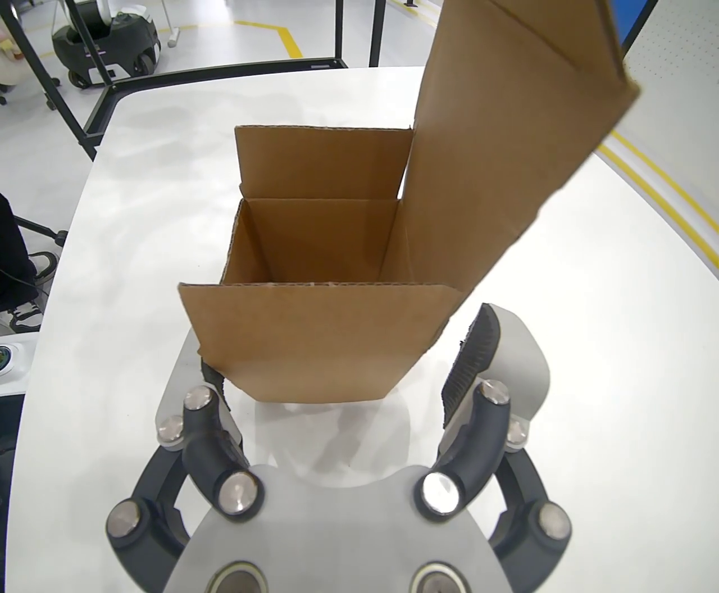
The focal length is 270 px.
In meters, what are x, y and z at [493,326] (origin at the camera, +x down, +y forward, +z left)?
(0.008, 0.088, -0.048)

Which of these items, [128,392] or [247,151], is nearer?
[247,151]

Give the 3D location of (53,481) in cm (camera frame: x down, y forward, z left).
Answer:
(9.9, 14.1, 16.4)

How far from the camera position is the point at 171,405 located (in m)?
0.086

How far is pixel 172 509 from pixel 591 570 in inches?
8.34

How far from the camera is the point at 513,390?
0.080 meters

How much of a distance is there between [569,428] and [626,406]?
2.09 inches

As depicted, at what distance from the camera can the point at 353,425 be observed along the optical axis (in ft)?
0.540

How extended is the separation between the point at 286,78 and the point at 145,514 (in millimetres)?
493

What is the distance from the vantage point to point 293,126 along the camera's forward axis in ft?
0.341

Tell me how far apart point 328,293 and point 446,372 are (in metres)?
0.144

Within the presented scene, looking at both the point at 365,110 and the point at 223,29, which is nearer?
the point at 365,110

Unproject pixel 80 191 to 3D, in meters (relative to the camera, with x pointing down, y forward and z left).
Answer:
(-0.493, 1.133, 1.171)

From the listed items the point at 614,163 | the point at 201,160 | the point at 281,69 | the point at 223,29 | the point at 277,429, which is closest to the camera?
the point at 277,429

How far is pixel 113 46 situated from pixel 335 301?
237.1 cm

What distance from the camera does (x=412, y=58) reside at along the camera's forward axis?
1.967 m

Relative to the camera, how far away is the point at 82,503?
13.8 cm

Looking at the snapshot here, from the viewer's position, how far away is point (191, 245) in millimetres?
225

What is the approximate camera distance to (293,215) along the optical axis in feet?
0.459

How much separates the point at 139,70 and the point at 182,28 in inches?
43.16

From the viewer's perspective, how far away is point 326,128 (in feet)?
0.338

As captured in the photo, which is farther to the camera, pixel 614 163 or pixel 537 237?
pixel 614 163

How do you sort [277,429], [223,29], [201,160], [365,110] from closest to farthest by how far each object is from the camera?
[277,429]
[201,160]
[365,110]
[223,29]
